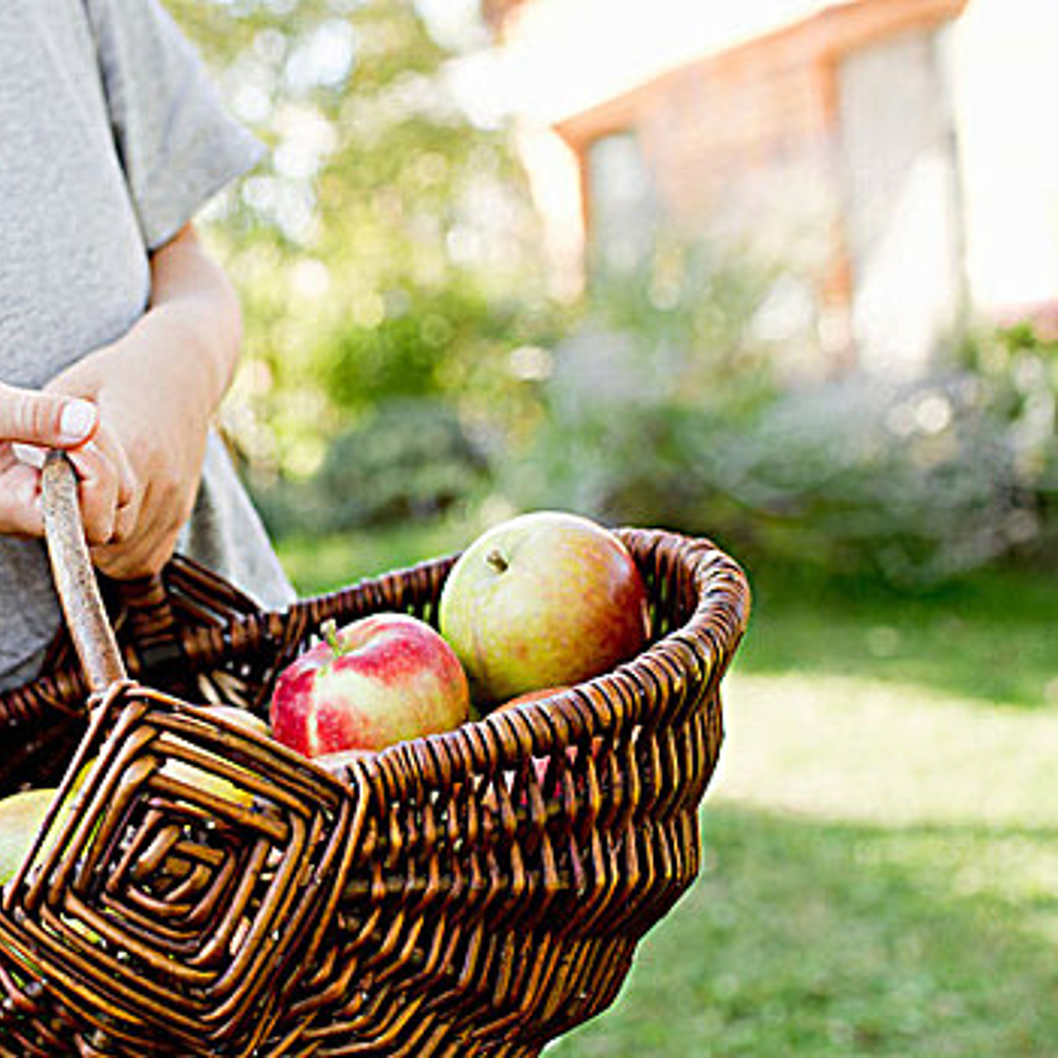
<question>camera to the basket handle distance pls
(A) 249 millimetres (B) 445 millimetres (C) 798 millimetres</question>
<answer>(C)</answer>
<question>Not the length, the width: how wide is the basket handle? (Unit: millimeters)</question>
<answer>13 millimetres</answer>
